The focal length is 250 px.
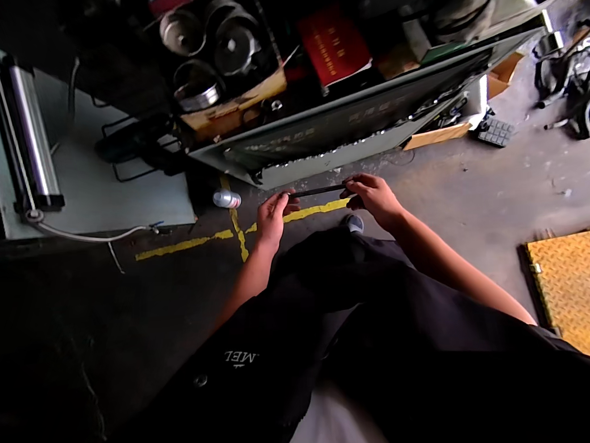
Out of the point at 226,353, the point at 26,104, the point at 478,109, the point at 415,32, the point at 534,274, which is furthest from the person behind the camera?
the point at 534,274

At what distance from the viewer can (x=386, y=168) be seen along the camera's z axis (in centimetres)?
144.7

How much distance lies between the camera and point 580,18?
1363 mm

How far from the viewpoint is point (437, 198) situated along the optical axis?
1446 mm

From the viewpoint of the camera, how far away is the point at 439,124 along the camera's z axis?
121.5 cm

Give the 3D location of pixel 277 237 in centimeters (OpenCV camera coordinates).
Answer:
(-3.7, 3.2, 51.0)

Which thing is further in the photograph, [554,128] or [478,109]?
[554,128]

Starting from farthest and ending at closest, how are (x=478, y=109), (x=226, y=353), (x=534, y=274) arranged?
(x=534, y=274) → (x=478, y=109) → (x=226, y=353)

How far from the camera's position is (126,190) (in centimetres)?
87.4

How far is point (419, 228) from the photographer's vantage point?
428 millimetres

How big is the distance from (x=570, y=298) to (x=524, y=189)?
61.7cm

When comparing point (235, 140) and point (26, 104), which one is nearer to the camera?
point (235, 140)

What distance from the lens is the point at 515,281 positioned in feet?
4.53

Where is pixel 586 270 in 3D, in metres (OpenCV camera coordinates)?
(1.494, 0.249, 1.278)

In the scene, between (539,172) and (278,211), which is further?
(539,172)

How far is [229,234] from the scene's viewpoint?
151.7cm

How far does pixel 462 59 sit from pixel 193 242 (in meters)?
1.49

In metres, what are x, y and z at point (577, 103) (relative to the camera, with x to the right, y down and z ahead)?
(1.488, -0.621, 1.316)

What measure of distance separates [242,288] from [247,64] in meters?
0.39

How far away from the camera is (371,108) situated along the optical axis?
1.738 ft

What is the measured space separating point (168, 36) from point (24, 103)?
0.44 meters

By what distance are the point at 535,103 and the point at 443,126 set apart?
2.116 feet

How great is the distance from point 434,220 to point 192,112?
1438mm
